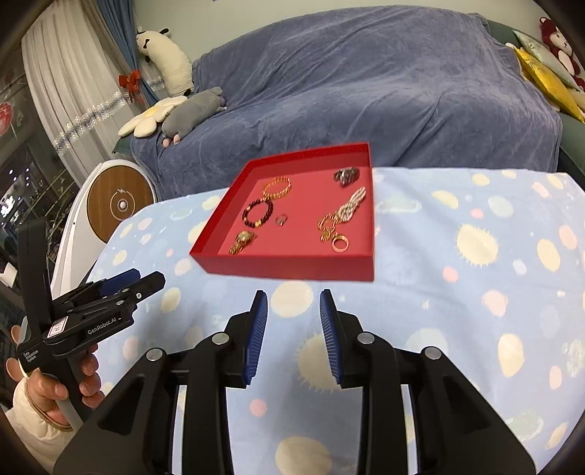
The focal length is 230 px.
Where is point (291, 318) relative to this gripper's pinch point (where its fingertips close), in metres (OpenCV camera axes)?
(-0.002, 0.054, 0.109)

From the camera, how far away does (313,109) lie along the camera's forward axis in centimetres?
74.6

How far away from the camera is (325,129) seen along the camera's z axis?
0.75 metres

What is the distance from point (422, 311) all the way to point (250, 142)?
878 millimetres

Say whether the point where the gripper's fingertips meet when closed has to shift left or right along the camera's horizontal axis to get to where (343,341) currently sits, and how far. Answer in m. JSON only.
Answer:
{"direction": "right", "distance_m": 0.018}

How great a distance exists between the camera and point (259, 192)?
43.0cm

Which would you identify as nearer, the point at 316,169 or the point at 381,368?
the point at 381,368

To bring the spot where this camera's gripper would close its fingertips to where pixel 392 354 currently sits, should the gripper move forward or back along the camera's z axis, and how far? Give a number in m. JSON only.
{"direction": "back", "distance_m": 0.065}

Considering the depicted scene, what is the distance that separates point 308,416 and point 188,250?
33.0 cm

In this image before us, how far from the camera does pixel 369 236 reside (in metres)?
0.28

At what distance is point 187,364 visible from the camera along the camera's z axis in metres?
0.07

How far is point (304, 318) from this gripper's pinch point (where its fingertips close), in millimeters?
117

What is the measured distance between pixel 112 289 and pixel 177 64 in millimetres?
1907

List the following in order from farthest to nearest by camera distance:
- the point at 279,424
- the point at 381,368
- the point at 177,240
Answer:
the point at 177,240
the point at 279,424
the point at 381,368

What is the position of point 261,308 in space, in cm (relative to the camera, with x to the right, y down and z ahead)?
(-1.5, 3.5, 10.5)

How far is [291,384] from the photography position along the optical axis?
185 millimetres

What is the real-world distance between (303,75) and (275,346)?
1.19 meters

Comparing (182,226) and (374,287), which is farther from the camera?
(182,226)

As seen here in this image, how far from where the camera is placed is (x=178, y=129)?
1.02 meters

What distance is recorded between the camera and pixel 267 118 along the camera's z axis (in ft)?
2.71

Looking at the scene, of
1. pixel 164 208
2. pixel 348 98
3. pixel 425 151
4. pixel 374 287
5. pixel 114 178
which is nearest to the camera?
pixel 374 287

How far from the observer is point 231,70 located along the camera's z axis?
1.16m

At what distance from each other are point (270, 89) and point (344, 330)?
1.30 m

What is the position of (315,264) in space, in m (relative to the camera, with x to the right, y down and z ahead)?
(0.024, 0.028, 0.234)

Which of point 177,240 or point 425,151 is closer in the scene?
point 177,240

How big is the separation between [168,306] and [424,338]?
0.34 meters

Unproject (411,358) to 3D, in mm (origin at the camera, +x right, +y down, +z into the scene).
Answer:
(44, 45, 67)
